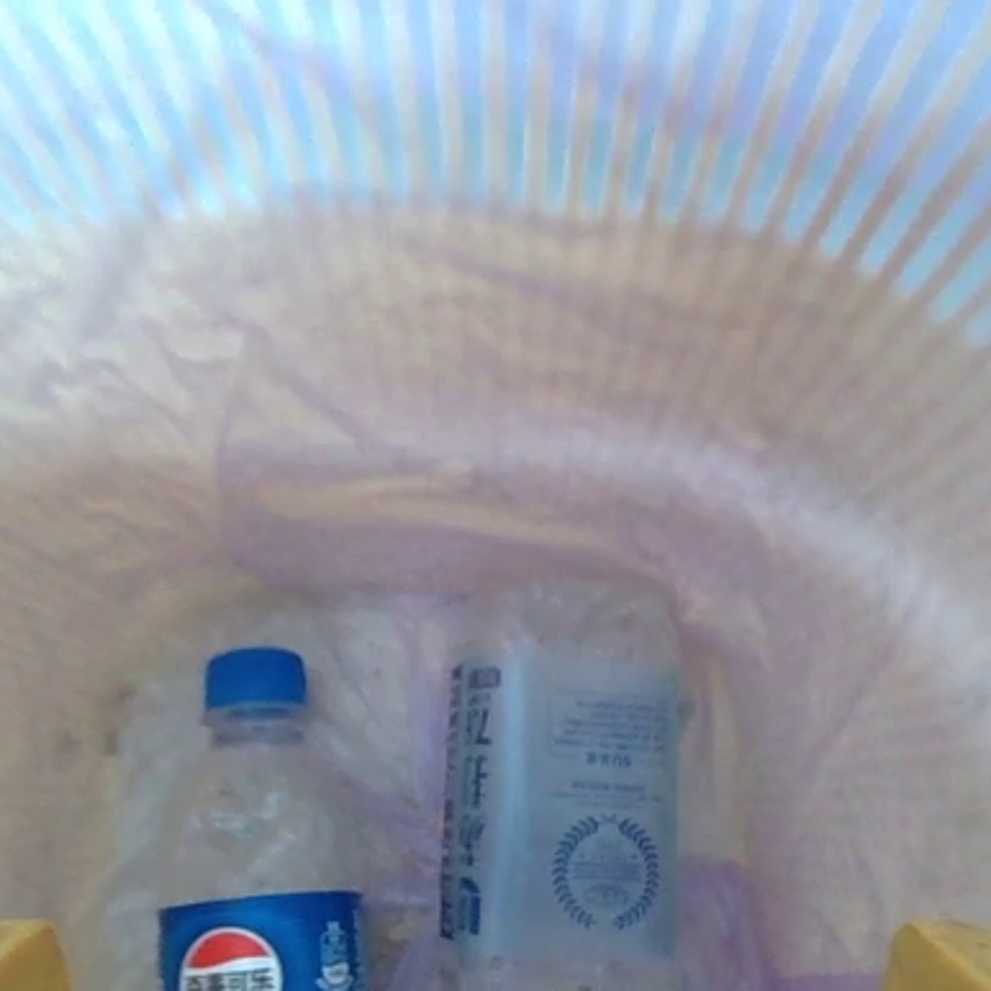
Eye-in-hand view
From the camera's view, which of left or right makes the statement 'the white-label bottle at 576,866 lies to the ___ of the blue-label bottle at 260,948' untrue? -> left
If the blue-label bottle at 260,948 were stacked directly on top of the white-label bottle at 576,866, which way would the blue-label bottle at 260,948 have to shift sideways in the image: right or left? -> right
